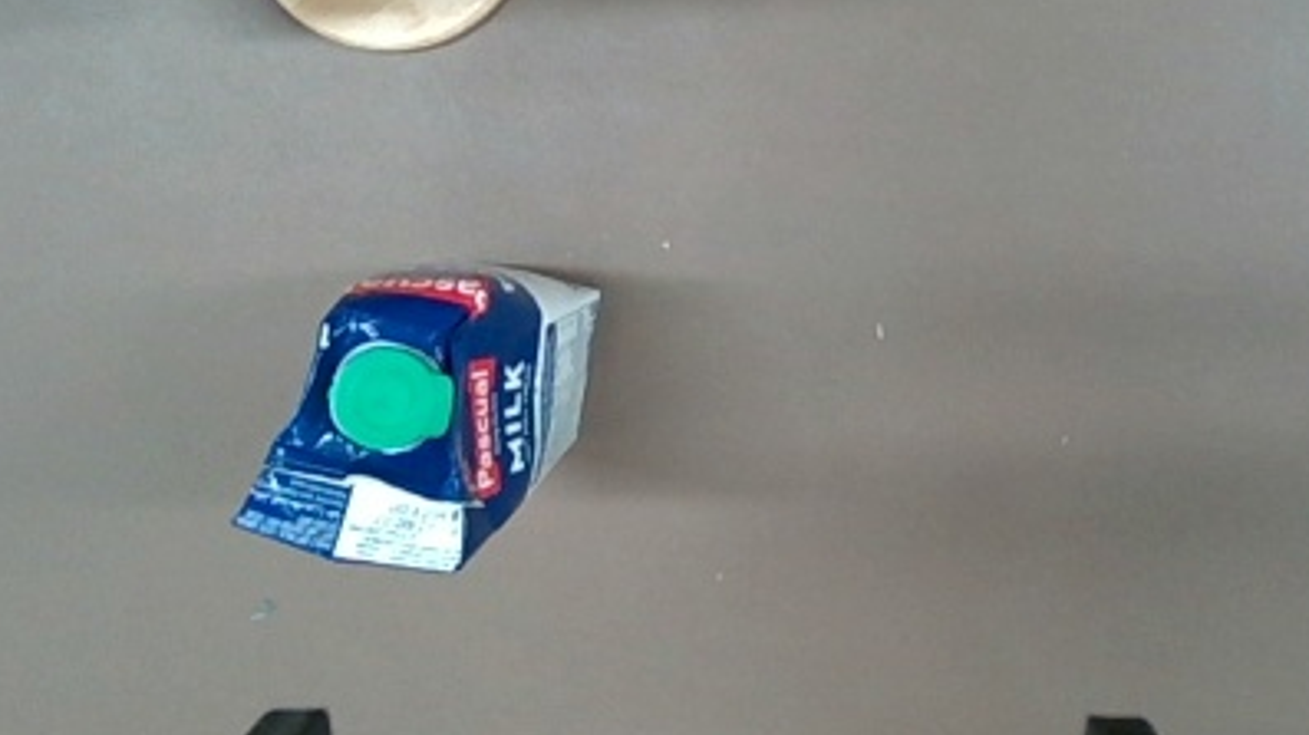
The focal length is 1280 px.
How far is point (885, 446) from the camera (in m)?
0.585
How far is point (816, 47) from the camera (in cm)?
56.3
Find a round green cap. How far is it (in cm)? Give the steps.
Pixel: (394, 403)
Edges: (328, 398), (453, 398)
Size in the image = 453 - 328 = 125 px
True size ≈ 3.6 cm
Distance from the camera = focal length × true size / size in the image = 1280 × 3.6 / 125 = 36.9 cm
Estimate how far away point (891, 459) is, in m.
0.586
